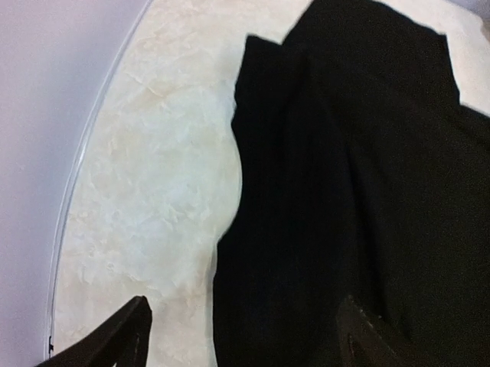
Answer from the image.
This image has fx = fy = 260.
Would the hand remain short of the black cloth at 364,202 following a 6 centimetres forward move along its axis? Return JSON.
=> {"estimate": true}
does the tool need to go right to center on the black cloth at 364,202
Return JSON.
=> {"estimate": true}
